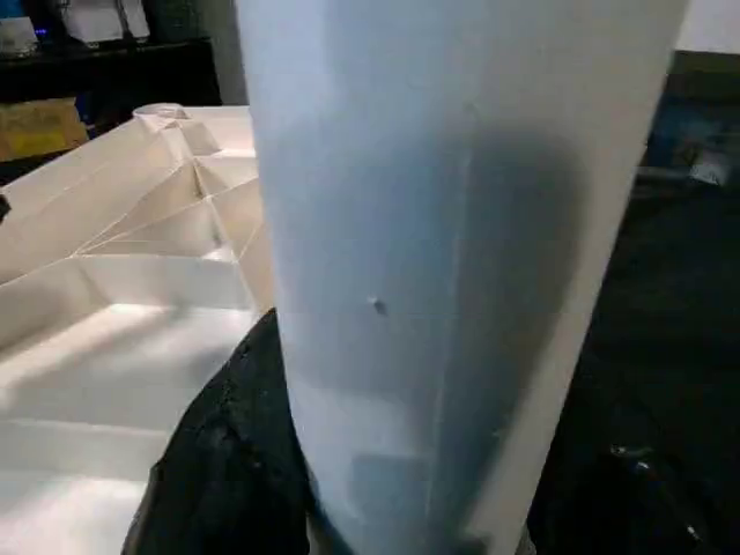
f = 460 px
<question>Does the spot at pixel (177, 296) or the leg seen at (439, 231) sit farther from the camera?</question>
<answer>the spot at pixel (177, 296)</answer>
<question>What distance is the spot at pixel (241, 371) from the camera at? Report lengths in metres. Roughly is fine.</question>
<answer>~0.08 metres</answer>
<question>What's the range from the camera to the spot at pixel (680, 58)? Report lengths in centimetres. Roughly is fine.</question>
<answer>~46 centimetres</answer>
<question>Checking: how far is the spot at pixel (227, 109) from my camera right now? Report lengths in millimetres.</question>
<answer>~576 millimetres</answer>
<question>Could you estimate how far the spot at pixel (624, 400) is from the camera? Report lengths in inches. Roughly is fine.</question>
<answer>~3 inches</answer>
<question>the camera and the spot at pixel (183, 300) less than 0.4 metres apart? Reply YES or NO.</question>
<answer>YES</answer>
